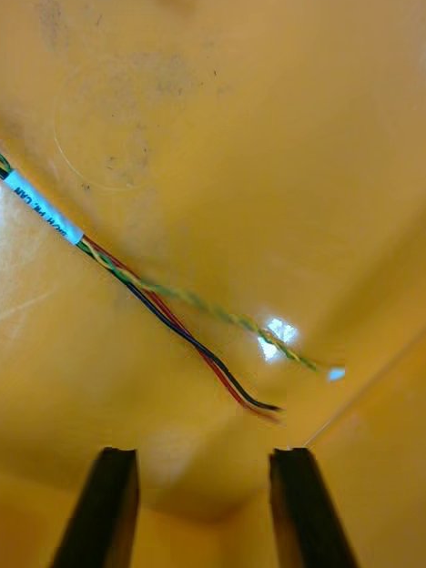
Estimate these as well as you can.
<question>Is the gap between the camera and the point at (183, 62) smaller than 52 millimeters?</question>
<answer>no</answer>
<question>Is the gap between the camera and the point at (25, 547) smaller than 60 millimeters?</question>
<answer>no</answer>
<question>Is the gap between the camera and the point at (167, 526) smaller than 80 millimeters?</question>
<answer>no</answer>
